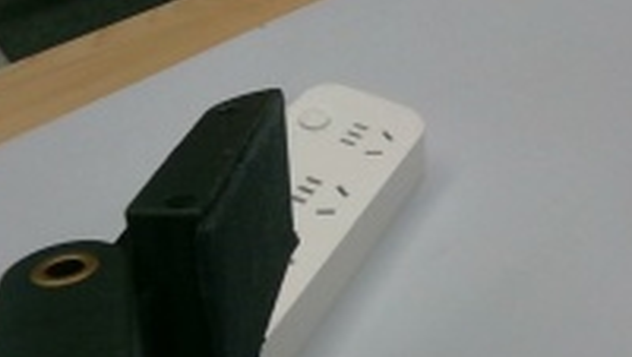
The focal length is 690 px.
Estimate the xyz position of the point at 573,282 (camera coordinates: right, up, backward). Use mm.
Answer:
(115, -47, -293)

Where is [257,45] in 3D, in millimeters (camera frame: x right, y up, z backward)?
(-35, 84, -442)

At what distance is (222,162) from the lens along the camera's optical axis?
8.9 centimetres

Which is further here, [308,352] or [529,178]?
[529,178]

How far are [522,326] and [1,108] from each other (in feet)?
1.06

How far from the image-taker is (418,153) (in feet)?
1.08

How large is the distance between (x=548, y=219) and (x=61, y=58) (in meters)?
0.33

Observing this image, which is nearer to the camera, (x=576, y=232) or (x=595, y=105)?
(x=576, y=232)

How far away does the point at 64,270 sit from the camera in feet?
0.26

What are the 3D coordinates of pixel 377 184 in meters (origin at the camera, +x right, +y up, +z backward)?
(0.028, -0.003, -0.304)

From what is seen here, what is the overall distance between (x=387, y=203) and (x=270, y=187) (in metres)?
0.22

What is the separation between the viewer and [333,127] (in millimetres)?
334

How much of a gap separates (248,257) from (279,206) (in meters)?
0.02

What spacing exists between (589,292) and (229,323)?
0.806 feet

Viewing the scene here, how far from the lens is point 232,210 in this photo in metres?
0.08

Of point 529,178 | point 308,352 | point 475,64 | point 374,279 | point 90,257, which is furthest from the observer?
point 475,64

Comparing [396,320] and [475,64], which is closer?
[396,320]

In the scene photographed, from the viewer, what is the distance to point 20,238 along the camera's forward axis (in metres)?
0.34

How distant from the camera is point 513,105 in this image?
0.39 meters

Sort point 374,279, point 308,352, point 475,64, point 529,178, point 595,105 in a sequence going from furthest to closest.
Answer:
point 475,64 → point 595,105 → point 529,178 → point 374,279 → point 308,352

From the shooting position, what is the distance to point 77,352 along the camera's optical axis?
0.07 meters

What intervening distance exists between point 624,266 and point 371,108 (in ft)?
0.47

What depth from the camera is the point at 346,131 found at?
1.085 ft
